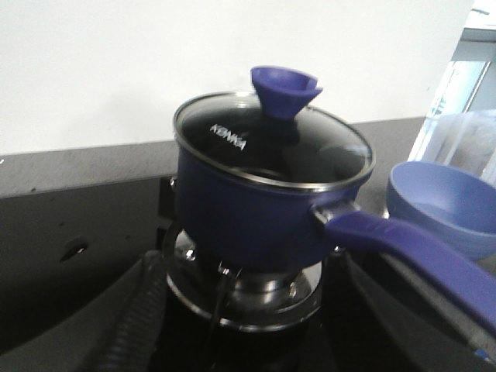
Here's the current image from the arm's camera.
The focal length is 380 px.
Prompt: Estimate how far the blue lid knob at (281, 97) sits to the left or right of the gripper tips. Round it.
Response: My estimate is 3 centimeters right.

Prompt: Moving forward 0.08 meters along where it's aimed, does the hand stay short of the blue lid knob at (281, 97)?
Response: yes

